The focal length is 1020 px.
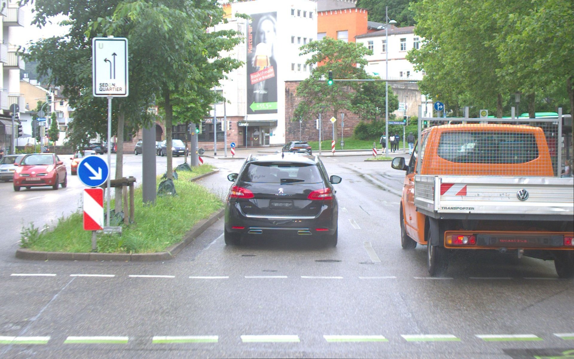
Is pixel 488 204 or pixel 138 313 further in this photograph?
pixel 488 204

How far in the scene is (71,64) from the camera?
16.1 meters

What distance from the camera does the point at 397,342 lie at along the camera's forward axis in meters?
8.48

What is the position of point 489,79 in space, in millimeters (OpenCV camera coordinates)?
(8727, -4065, 43678)

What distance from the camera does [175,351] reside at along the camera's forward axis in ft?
25.8

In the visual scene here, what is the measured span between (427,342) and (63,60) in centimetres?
941

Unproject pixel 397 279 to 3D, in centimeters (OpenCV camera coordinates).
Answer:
(137, 125, 1247)

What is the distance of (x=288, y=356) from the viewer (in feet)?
25.3

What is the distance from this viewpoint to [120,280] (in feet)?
38.7

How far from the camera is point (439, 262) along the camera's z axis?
40.6 feet

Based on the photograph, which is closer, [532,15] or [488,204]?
[488,204]

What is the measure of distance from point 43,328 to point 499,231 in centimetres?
643

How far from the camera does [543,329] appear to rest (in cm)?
912

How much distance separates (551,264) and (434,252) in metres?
1.72

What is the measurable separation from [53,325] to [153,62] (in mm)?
7219

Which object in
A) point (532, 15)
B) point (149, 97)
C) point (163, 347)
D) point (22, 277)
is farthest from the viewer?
point (532, 15)

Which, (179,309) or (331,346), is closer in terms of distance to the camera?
(331,346)

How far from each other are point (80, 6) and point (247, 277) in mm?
6610

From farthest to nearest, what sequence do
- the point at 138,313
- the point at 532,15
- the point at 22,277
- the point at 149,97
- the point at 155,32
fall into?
the point at 532,15 → the point at 149,97 → the point at 155,32 → the point at 22,277 → the point at 138,313

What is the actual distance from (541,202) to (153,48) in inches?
271

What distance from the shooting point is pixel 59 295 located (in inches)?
419

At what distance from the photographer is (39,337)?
8.48m

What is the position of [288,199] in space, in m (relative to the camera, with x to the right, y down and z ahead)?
(0.06, 0.34, 14.74)
